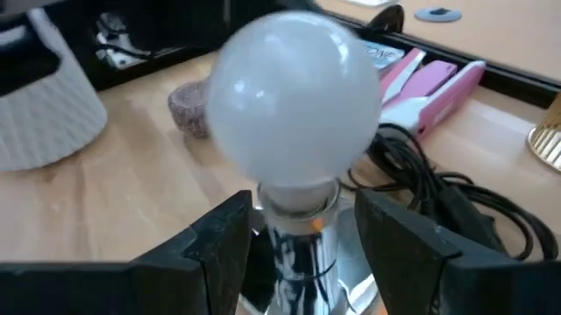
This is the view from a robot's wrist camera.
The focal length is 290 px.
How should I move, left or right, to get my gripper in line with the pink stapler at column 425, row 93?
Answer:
Right, that's it.
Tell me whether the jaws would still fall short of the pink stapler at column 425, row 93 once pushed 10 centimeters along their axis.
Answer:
Yes
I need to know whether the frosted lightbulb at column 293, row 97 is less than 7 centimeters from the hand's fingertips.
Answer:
Yes
